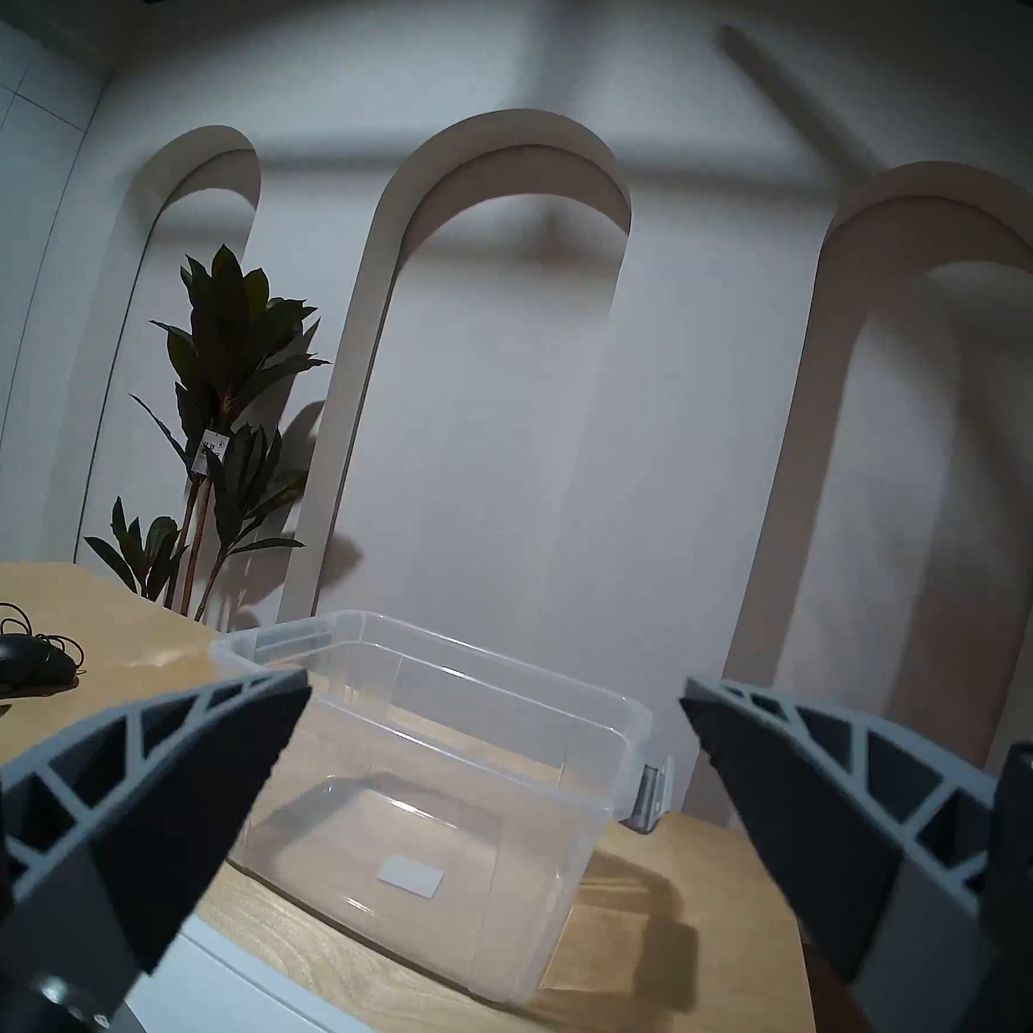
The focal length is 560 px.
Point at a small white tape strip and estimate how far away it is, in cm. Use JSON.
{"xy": [408, 874], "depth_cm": 31.6}
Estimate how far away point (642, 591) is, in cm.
142.3
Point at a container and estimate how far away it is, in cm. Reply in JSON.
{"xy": [444, 791], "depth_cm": 29.9}
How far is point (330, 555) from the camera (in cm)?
191.6
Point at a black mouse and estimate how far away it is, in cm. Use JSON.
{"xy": [31, 662], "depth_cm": 50.1}
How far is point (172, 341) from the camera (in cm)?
149.8
